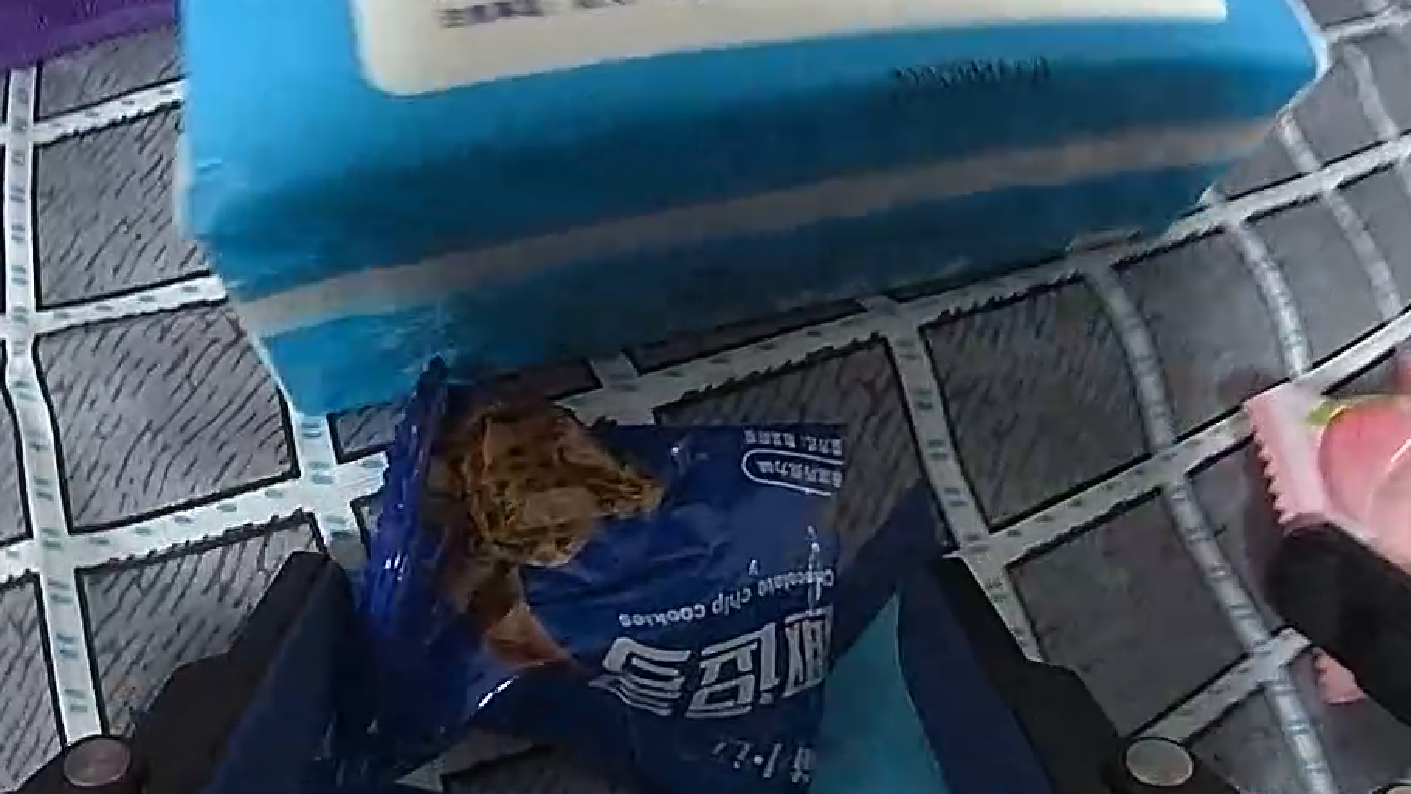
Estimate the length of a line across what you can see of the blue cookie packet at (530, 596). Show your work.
True size ≈ 5.7 cm
Endpoints: (365, 570), (831, 645)
Size in the image = sqrt((831 - 365)^2 + (645 - 570)^2) = 472 px
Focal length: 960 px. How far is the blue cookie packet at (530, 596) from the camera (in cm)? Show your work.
Depth = focal length * true size / size in the image = 960 * 5.7 / 472 = 11.6 cm
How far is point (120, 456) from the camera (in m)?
0.121
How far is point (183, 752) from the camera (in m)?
0.072
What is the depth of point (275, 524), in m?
0.120
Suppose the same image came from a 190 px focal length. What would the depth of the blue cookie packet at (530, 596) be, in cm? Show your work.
Depth = focal length * true size / size in the image = 190 * 5.7 / 472 = 2.3 cm
